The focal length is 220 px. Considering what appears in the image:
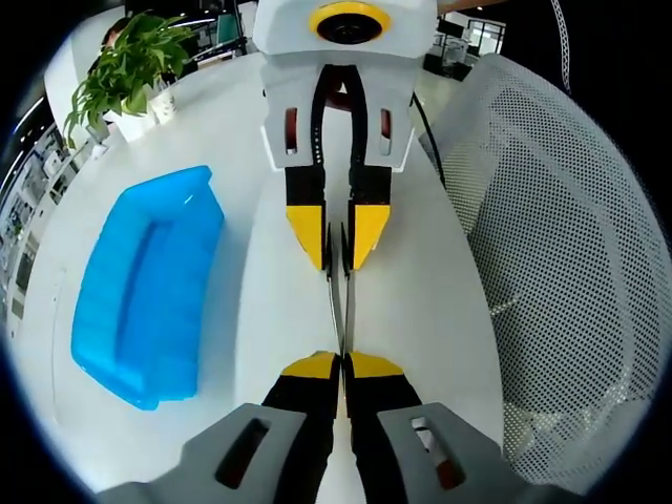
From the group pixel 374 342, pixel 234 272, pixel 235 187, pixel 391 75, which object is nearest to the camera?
pixel 391 75

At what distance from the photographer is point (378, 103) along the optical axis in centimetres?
9.8

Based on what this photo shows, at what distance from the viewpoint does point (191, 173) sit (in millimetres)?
135

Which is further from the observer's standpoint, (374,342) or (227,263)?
(227,263)

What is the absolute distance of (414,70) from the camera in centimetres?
8.5

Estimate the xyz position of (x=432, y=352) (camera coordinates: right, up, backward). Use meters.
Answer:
(0.058, -0.063, -0.123)

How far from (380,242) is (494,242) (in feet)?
0.393

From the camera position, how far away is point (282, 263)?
15.5 centimetres

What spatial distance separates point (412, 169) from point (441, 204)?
0.052 meters

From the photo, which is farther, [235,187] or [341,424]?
[235,187]

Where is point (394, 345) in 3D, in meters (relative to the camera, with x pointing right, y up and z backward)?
(0.033, -0.057, -0.126)

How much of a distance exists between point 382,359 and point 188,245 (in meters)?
0.135

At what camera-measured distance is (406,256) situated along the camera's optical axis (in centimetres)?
15.8

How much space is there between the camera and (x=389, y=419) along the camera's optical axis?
0.164ft

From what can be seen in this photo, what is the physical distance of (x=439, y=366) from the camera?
0.117 meters

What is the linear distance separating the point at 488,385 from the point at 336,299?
0.126 meters

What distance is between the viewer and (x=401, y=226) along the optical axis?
17.2cm

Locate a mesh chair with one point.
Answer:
(546, 264)
